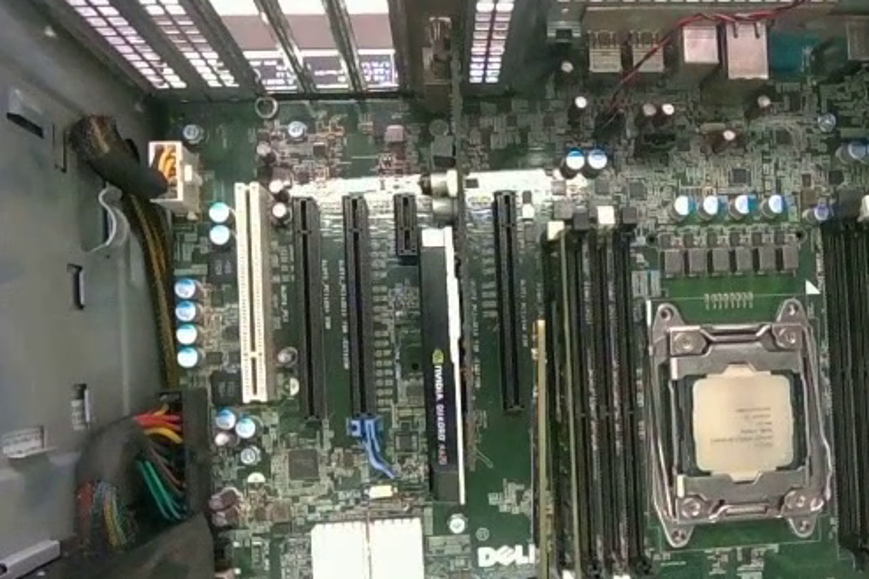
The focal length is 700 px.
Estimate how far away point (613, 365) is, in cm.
29.4
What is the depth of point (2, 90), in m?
0.187
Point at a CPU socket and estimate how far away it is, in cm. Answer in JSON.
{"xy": [736, 414], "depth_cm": 29.2}
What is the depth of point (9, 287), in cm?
18.6
